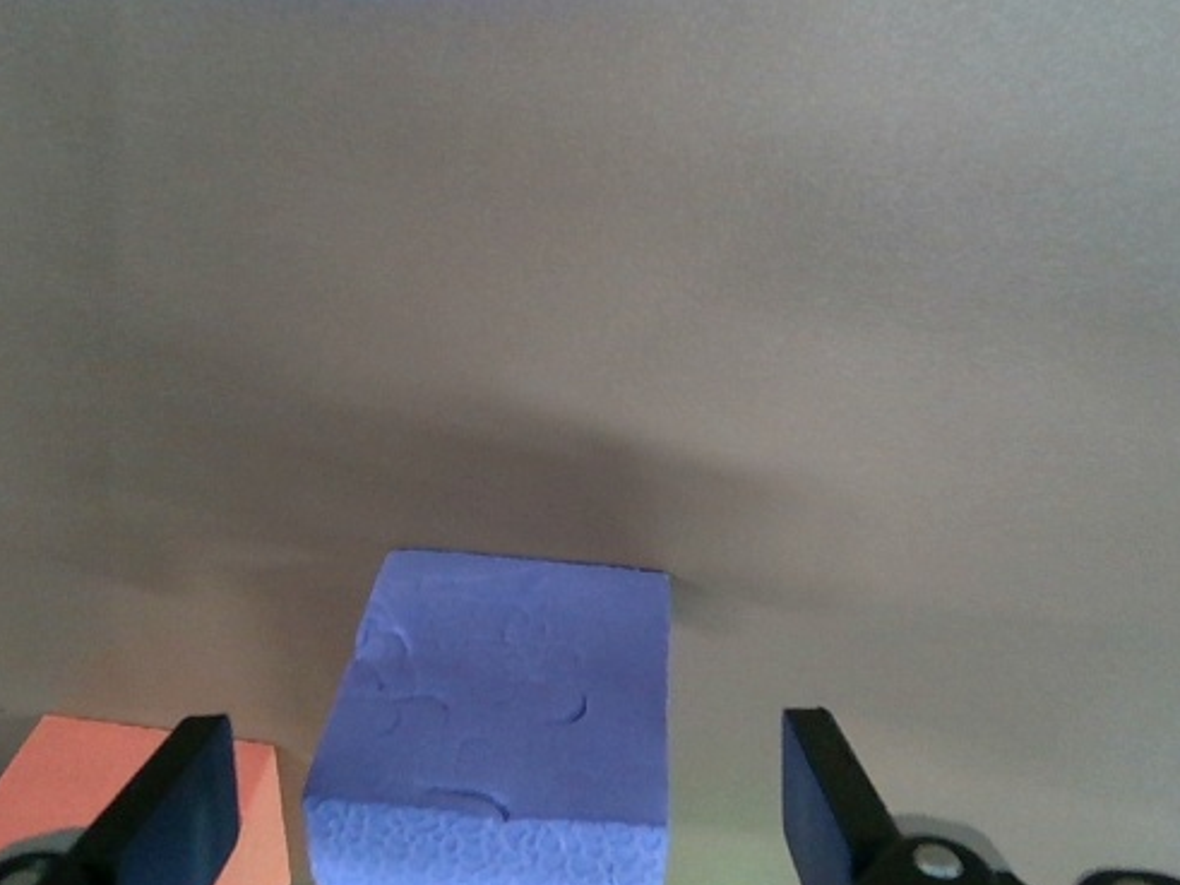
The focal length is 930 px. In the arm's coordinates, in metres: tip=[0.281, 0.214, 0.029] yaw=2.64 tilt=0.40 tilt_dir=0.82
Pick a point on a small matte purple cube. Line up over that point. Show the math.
Small matte purple cube: at (489, 775)
Spot straight below the gripper: (512, 722)
Error right in the image ≈ 0.000 m
Error up in the image ≈ 0.009 m (as if seen from straight overhead; perspective puts the point's pixel below the landing spot)
Image right, in the arm's axes = (cos(yaw), sin(yaw)) = (cos(2.64), sin(2.64)) = (-0.877, 0.481)
Image up, in the arm's axes = (-sin(yaw), cos(yaw)) = (-0.481, -0.877)
Move = error right × image right + error up × image up = 0.000 × (-0.877, 0.481) + 0.009 × (-0.481, -0.877) = (-0.004, -0.008) m
New position = tip + move = (0.281, 0.214) + (-0.004, -0.008) = (0.277, 0.206) m
Length of the move = √((-0.004)² + (-0.008)²) = 0.009 m
Lined up before the move (within 0.02 m)? 0.009 < 0.02, so yes
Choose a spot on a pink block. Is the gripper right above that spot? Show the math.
Pink block: at (73, 765)
Spot straight below the gripper: (512, 722)
Error right in the image ≈ -0.112 m
Error up in the image ≈ -0.053 m
Image right, in the arm's axes = (cos(yaw), sin(yaw)) = (cos(2.64), sin(2.64)) = (-0.877, 0.481)
Image up, in the arm's axes = (-sin(yaw), cos(yaw)) = (-0.481, -0.877)
Move = error right × image right + error up × image up = -0.112 × (-0.877, 0.481) + (-0.053) × (-0.481, -0.877) = (0.124, -0.007) m
New position = tip + move = (0.281, 0.214) + (0.124, -0.007) = (0.405, 0.207) m
Length of the move = √(0.124² + (-0.007)²) = 0.124 m
Lined up (within 0.02 m)? 0.124 ≥ 0.02, so no
